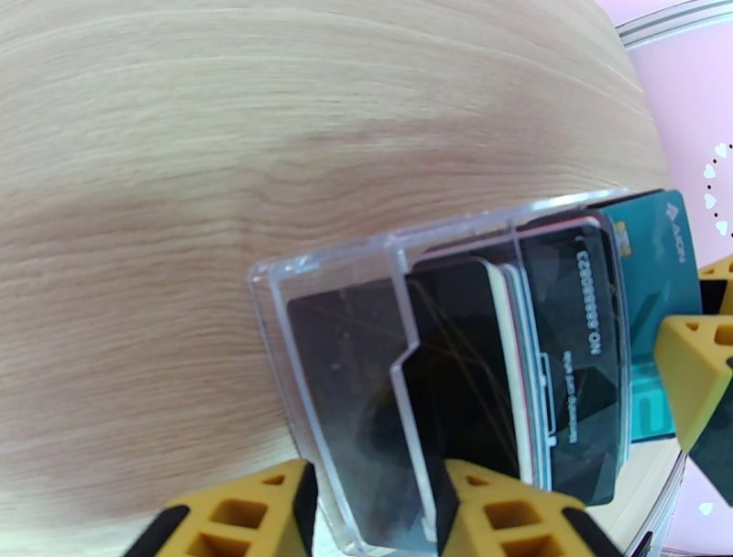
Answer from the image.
The camera is separated from the surface at (399, 229) by 13 cm.
Of the surface at (510, 91) and the surface at (159, 374), the one in front from the camera's view is the surface at (159, 374).
The direct distance between the surface at (258, 346) and the surface at (399, 229) works out to 6 cm.
The surface at (531, 196) has a depth from the camera of 18 cm.
